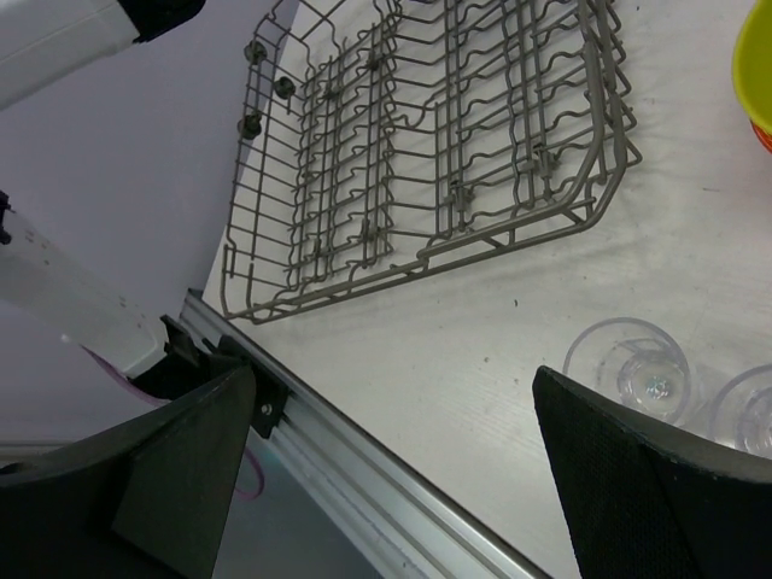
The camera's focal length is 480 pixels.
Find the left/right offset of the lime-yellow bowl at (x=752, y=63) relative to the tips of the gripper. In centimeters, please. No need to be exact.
Right by 17 cm
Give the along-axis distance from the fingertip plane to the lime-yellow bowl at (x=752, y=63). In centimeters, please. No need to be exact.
14 cm
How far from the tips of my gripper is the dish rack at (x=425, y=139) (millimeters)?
385 mm
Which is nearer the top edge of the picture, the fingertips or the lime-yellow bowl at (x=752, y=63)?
The lime-yellow bowl at (x=752, y=63)
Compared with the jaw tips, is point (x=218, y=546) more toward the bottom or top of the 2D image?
Bottom
